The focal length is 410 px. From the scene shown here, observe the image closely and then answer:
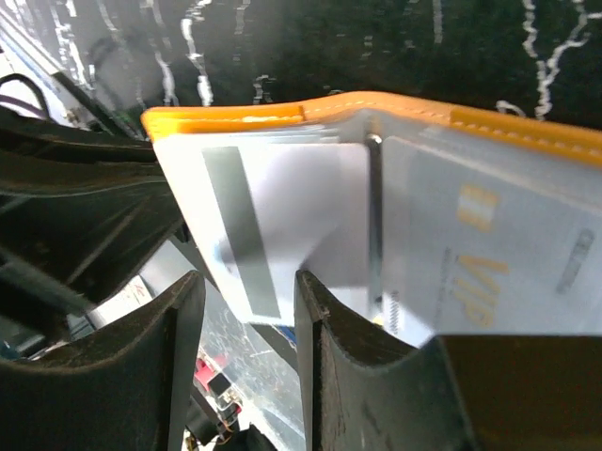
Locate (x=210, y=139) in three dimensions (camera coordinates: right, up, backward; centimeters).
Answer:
(-2.7, 2.6, -12.1)

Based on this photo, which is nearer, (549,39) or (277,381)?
(549,39)

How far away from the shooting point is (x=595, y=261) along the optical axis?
83 mm

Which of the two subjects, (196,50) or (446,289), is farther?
(196,50)

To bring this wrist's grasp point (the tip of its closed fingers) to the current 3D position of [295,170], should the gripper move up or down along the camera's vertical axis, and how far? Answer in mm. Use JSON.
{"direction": "up", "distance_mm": 35}

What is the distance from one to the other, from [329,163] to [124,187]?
81 mm

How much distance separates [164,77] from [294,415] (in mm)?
361

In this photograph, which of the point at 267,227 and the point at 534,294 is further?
the point at 267,227

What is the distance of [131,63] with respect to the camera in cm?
22.2

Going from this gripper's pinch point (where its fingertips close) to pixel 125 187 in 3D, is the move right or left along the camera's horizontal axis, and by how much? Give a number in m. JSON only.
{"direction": "left", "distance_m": 0.047}

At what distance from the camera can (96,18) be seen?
222 mm

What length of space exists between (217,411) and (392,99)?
2.594ft

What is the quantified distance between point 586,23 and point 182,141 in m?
0.099

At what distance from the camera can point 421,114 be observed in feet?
0.334

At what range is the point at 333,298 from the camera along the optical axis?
0.111m

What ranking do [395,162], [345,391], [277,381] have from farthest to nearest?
1. [277,381]
2. [395,162]
3. [345,391]

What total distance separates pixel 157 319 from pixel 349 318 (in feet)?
0.145

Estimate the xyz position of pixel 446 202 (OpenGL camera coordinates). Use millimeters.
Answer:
(36, 6, -103)

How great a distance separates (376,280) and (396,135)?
0.058 metres

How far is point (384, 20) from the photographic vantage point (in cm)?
9.9

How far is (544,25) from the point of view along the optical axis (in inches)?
3.06

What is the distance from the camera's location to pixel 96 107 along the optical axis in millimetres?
324

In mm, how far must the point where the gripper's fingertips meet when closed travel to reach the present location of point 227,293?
26

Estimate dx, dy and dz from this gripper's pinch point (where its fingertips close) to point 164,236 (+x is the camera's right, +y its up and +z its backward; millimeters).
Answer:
(-41, 14, -29)

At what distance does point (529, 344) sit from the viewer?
0.035 meters

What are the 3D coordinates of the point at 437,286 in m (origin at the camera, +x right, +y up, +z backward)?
(0.040, -0.018, -0.122)

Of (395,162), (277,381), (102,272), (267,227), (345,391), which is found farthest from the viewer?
(277,381)
